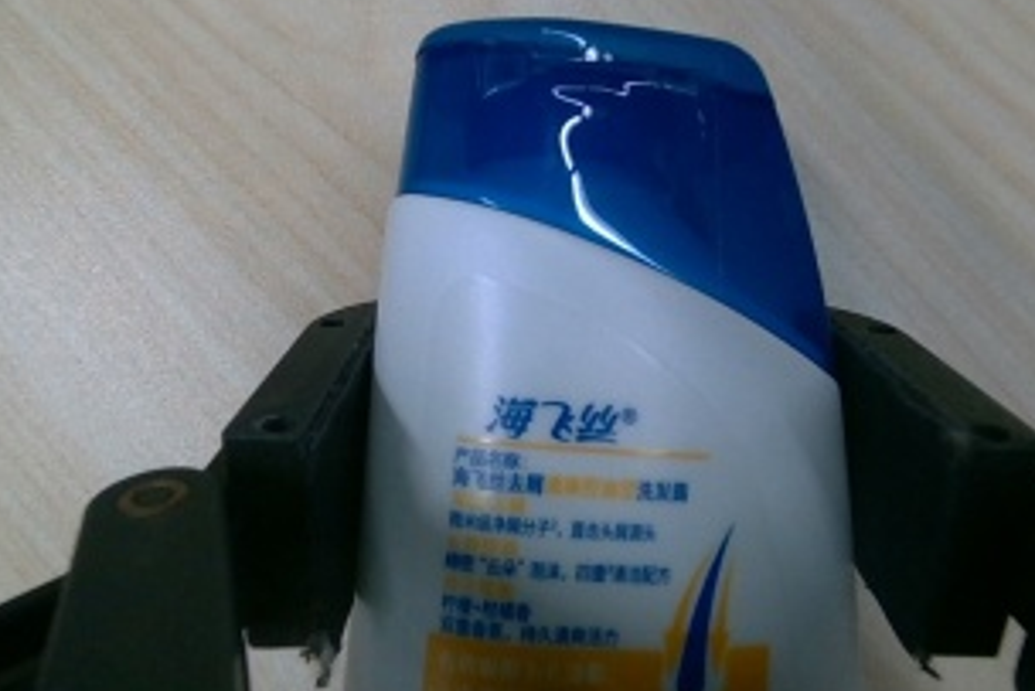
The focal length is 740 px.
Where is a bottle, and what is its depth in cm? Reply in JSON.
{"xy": [607, 546], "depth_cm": 6.2}
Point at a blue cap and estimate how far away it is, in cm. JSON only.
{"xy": [597, 127], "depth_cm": 7.0}
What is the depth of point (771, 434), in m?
0.068
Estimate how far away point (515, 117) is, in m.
0.071
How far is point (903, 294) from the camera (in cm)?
11.1
